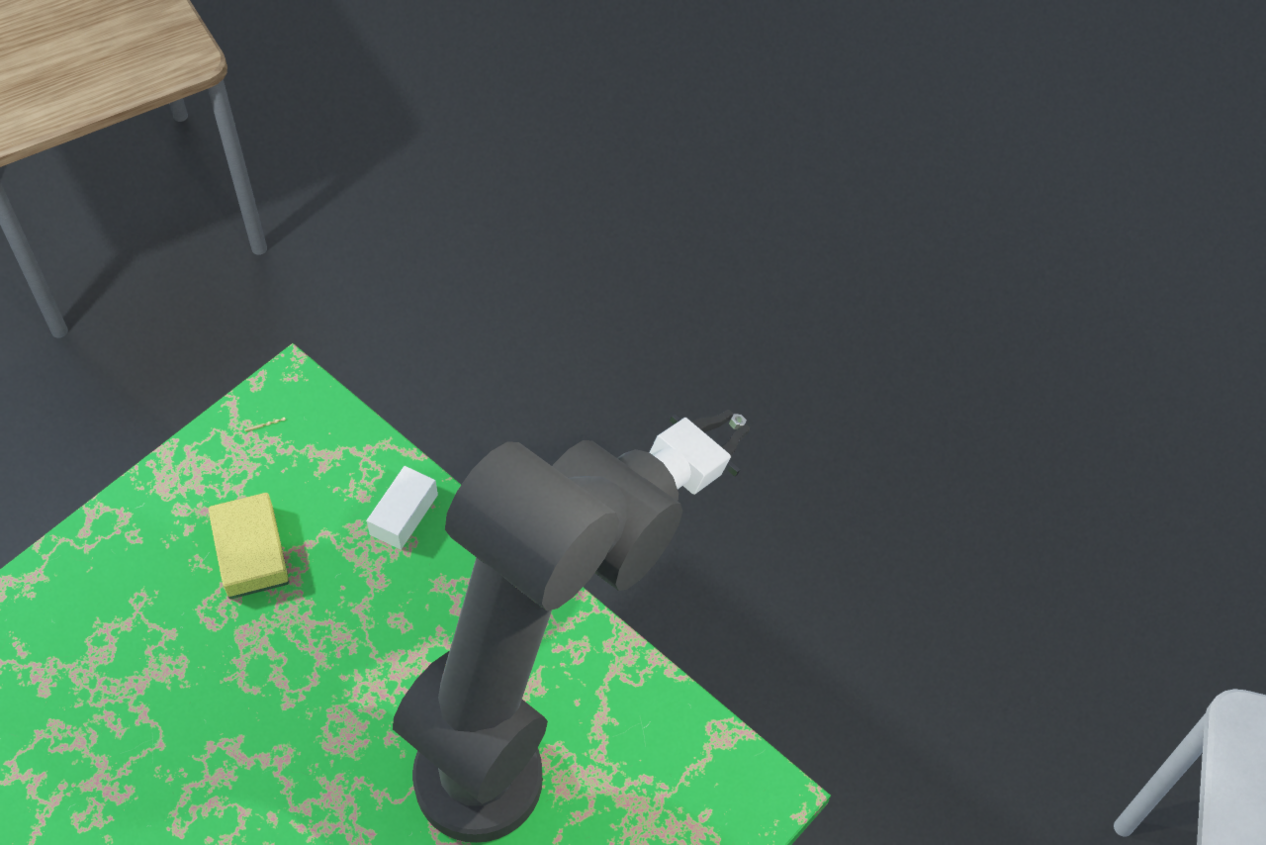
Operator: From where the camera sits, does the block at (402, 508) lie nearer than the point at (516, 660)? (yes/no)
Robot: no
Operator: Between the point at (236, 582) and the point at (637, 520), what's closest to the camera?
Robot: point at (637, 520)
Operator: does the point at (187, 426) sit closer to the lens than the point at (482, 828) does
(yes/no)
Robot: no
Operator: Estimate depth: the point at (502, 810). Report lengths in metres. Leave out the unit.
Robot: 1.70
